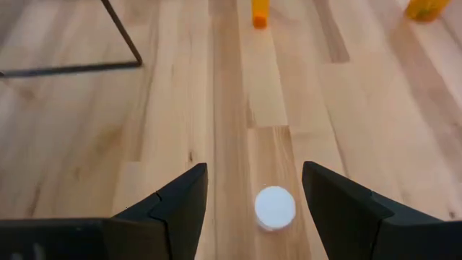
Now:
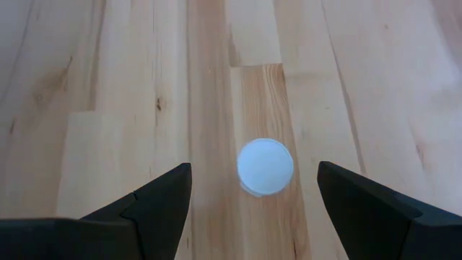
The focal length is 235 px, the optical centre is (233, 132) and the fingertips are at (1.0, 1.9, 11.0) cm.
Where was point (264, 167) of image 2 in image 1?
[273, 207]
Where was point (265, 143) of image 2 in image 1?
[275, 190]
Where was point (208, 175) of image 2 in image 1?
[230, 215]
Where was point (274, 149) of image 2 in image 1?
[282, 194]
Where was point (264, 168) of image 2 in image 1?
[273, 208]
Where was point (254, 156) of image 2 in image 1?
[266, 199]
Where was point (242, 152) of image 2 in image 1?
[256, 198]
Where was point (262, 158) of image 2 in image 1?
[272, 201]
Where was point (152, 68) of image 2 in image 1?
[186, 128]
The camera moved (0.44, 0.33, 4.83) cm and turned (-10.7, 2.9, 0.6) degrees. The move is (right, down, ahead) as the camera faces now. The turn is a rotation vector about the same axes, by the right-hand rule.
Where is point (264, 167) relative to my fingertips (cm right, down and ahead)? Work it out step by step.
Match in image 1: (273, 207)
Lens distortion: small
With the camera's turn undone = (273, 207) rotated by (10.7, -2.9, -0.6) degrees = (260, 160)
Shift in y = 160 - 167 = -7 px, too small to triangulate
Depth by eye ~ 10.7 cm
Right of the camera = (x - centre x) * depth / focal length = (264 - 233) * 10.7 / 235 = 1.4 cm
Down from the camera = (y - centre y) * depth / focal length = (167 - 132) * 10.7 / 235 = 1.6 cm
From the fingertips = (right, down, depth) - fingertips = (1.4, 1.6, 10.7) - (1.0, 1.9, 11.0) = (0.4, -0.3, -0.3) cm
Between the fingers? yes
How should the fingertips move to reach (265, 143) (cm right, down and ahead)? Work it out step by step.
Match in image 1: (275, 190)
Lens distortion: small
With the camera's turn undone = (275, 190) rotated by (10.7, -2.9, -0.6) degrees = (262, 144)
Shift in x = 262 - 265 = -3 px, too small to triangulate
Depth by eye ~ 11.0 cm
Right of the camera = (x - centre x) * depth / focal length = (265 - 233) * 11.0 / 235 = 1.5 cm
Down from the camera = (y - centre y) * depth / focal length = (143 - 132) * 11.0 / 235 = 0.5 cm
From the fingertips = (right, down, depth) - fingertips = (1.5, 0.5, 11.0) - (1.0, 1.9, 11.0) = (0.5, -1.4, 0.0) cm
Between the fingers? maybe
